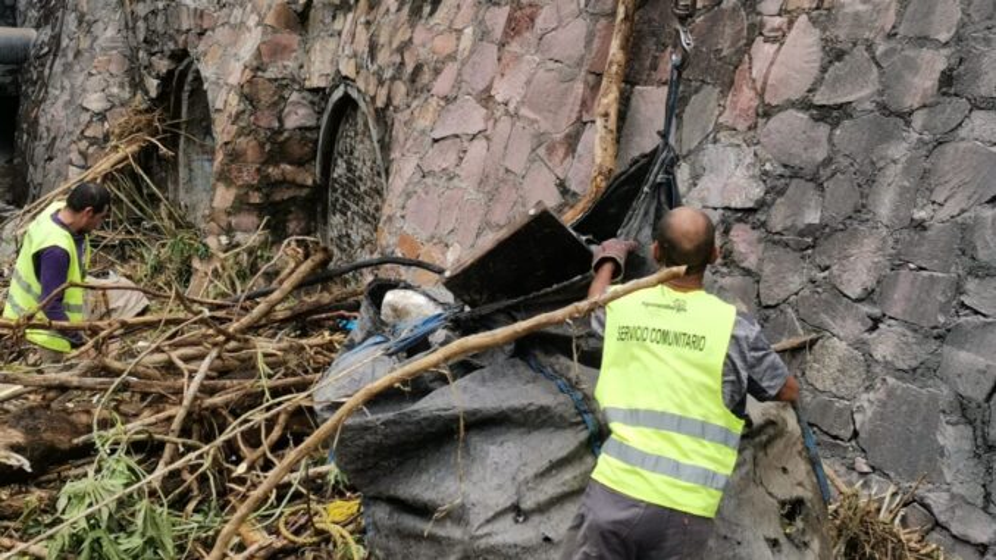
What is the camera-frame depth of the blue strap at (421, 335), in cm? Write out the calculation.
Edges: (386, 354), (448, 312)
True span parallel to the image plane ~ 23.2 cm
Span in pixels = sqrt((448 - 386)**2 + (354 - 312)**2) = 75 px
Focal length ~ 990 px
Distance = focal length * true span / span in pixels = 990 * 23.2 / 75 = 306.2 cm
